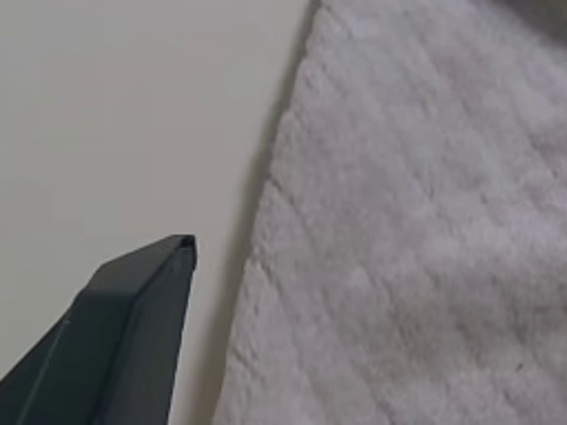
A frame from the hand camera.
The surface at (102, 12) and the surface at (235, 277): which is further from the camera? the surface at (102, 12)
camera distance: the surface at (481, 366) less than the surface at (384, 187)? (yes/no) yes
Tell me how far into the scene the surface at (495, 38) sits, measured from the camera. about 261 millimetres
Straight-line distance, the surface at (495, 38) to the surface at (102, 12)? about 119 millimetres
How far does the surface at (488, 34) lie from the point of view of this shot? about 262 millimetres
Depth estimate for the surface at (200, 100), please. about 254 millimetres
